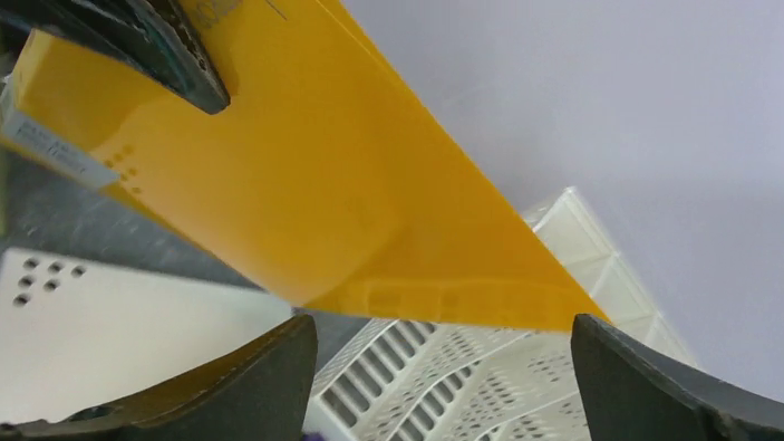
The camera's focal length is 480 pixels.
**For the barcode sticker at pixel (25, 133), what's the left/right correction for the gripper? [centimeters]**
left: 23.1 centimeters

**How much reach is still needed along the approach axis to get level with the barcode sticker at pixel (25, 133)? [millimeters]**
142 millimeters

